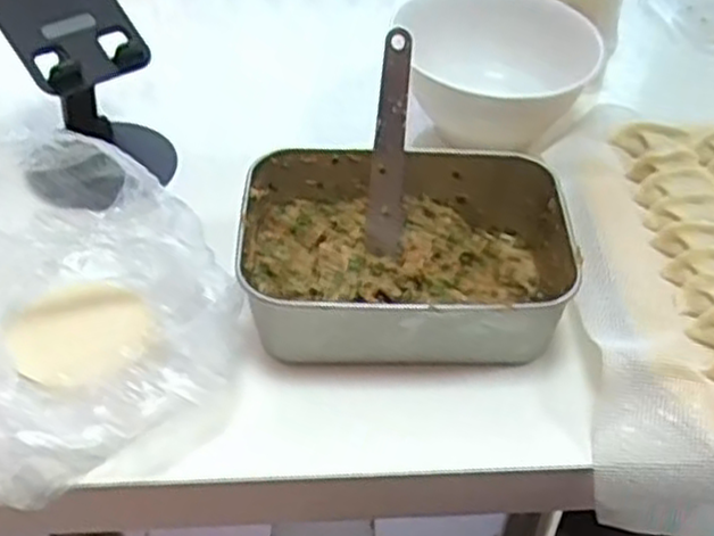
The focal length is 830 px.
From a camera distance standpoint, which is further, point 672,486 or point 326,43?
point 326,43

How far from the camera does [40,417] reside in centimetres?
39.7

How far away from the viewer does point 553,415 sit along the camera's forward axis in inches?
17.23

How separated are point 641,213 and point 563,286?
0.12 meters

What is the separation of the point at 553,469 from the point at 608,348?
0.07 metres

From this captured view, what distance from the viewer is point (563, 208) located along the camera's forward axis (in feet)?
1.53

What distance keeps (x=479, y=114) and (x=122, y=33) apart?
222 mm

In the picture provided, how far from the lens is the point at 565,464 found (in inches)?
16.33

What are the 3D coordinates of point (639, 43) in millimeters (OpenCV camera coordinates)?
(246, -195, 715)

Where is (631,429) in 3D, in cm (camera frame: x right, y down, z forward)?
(14.2, 8.3, 41.4)

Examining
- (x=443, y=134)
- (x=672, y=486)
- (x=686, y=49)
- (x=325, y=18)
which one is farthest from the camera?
(x=325, y=18)

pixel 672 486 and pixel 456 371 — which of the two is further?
pixel 456 371

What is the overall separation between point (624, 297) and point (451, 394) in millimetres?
118

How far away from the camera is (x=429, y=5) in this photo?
61.1 centimetres

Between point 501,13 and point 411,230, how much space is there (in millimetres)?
240

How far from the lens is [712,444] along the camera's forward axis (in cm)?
40.5

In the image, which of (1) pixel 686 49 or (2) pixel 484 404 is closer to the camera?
(2) pixel 484 404

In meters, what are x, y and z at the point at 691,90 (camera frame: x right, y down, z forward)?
(0.302, -0.160, 0.733)

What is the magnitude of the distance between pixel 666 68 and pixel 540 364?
38.4 centimetres

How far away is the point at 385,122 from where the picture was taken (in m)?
0.45

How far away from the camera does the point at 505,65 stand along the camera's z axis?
636mm

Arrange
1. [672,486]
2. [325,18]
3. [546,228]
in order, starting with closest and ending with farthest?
[672,486] < [546,228] < [325,18]

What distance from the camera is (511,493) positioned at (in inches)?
16.75
